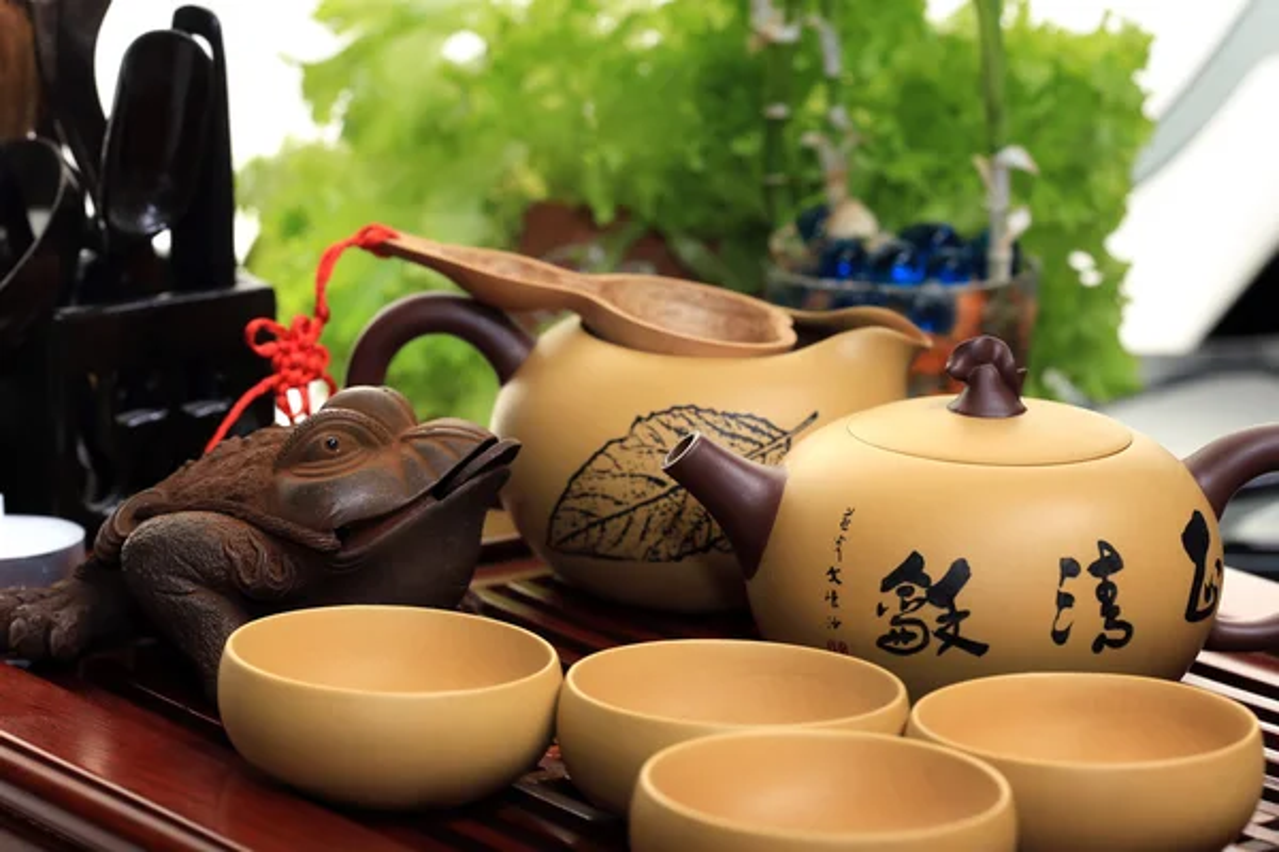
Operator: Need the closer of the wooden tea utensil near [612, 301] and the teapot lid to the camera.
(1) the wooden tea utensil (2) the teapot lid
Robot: (2) the teapot lid
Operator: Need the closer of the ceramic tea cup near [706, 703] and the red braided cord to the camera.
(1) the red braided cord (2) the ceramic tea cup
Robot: (2) the ceramic tea cup
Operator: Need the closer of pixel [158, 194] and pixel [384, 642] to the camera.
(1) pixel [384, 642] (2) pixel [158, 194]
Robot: (1) pixel [384, 642]
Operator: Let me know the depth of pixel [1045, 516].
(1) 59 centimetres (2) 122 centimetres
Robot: (1) 59 centimetres
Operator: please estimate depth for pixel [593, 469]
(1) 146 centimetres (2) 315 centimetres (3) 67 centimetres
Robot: (3) 67 centimetres
